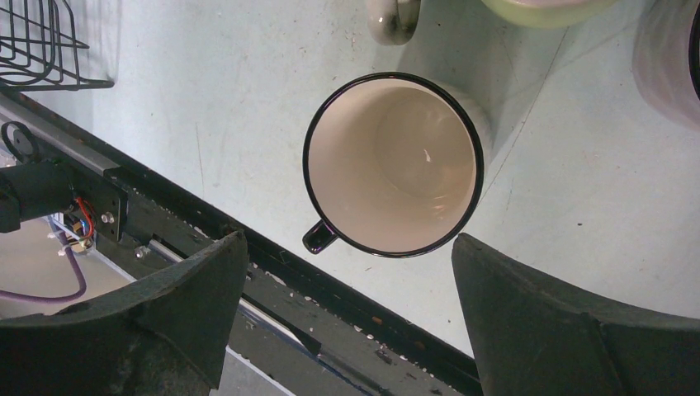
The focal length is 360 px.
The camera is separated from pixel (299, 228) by 319 mm.
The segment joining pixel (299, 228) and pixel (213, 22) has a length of 190 mm.
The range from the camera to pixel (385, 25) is 180 mm.
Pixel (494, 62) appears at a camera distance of 222 mm.
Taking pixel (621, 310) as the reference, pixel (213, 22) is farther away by 226 mm.
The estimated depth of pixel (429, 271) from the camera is 278 mm.
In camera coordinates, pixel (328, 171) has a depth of 195 mm.
